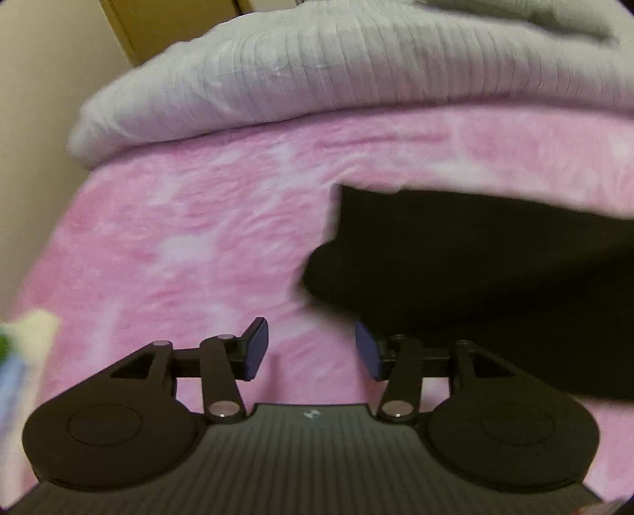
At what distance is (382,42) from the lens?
0.914 feet

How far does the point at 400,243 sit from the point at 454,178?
0.09m

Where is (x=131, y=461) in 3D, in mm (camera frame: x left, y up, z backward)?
(35, -40, -38)

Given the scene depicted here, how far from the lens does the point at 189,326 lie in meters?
0.20

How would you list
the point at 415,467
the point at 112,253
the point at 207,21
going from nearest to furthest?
the point at 415,467
the point at 112,253
the point at 207,21

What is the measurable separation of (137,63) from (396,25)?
1.53m

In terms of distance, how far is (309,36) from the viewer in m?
0.29

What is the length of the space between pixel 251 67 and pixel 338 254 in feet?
0.91

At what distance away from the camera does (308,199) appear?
0.24 m

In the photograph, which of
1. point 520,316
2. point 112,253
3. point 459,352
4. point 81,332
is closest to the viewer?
point 459,352

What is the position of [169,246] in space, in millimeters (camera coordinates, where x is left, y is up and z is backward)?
(133, 5, -255)

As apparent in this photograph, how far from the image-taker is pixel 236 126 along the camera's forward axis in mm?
368

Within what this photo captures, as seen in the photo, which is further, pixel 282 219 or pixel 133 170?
pixel 133 170

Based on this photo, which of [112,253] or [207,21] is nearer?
[112,253]

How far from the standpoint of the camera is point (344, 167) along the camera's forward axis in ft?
0.85

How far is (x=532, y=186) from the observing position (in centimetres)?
19.4

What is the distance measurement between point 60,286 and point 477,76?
1.953 feet

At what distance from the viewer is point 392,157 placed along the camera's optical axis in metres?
0.25

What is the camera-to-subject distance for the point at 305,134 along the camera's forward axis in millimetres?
310

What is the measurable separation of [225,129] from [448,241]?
1.087 ft

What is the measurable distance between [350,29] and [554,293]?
13.57 inches

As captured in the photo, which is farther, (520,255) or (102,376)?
(520,255)

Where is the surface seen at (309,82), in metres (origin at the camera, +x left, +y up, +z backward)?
(0.003, 0.210, -0.324)
